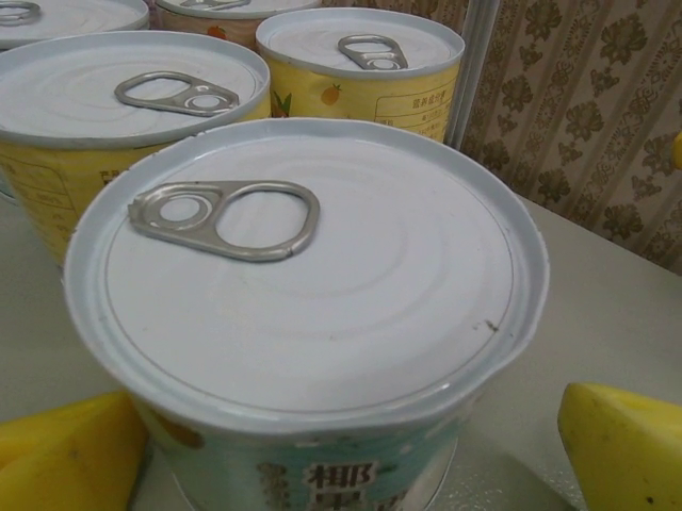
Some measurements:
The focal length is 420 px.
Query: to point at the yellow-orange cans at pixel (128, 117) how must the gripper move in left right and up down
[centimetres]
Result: left 5.3 / up 5.9
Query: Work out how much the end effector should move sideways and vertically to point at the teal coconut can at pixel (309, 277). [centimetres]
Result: left 0.7 / up 4.2
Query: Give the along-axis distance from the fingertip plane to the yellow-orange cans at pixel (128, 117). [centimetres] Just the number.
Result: 3.2
